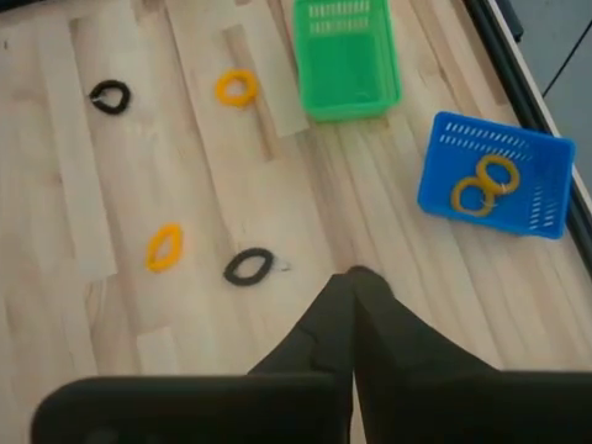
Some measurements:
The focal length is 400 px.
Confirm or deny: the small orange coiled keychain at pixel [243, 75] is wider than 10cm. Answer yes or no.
no

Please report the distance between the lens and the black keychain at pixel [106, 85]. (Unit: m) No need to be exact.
I'd say 0.53m.

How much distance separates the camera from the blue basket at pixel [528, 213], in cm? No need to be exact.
It's 47cm away.

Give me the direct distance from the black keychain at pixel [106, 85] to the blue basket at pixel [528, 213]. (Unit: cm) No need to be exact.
Around 56cm, point to point.

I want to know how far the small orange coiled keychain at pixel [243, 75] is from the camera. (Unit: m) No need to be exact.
Approximately 0.52m.

